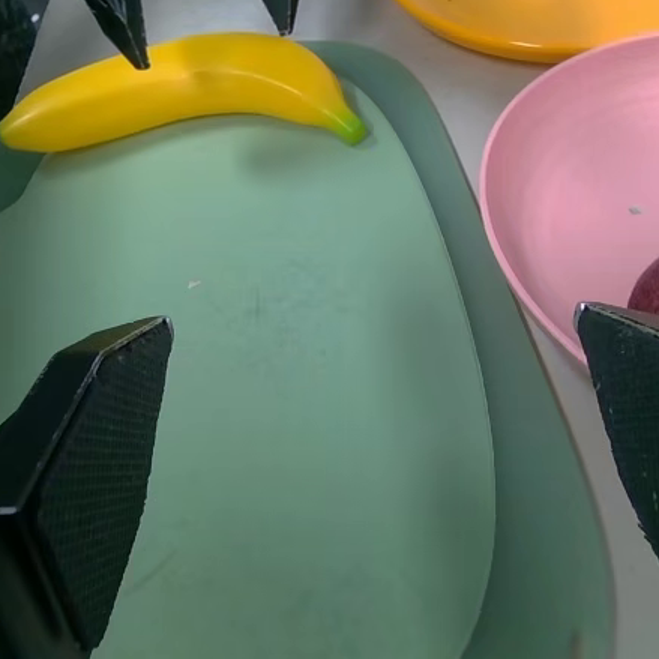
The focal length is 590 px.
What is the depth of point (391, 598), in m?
0.150
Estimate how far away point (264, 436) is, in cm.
18.3
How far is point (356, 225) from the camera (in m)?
0.230
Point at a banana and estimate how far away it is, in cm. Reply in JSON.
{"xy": [210, 74], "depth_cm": 26.8}
